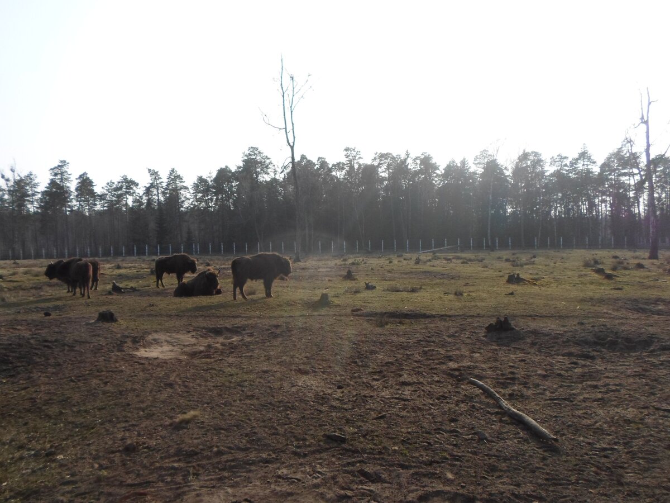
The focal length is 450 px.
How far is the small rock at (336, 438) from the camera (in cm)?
516.8
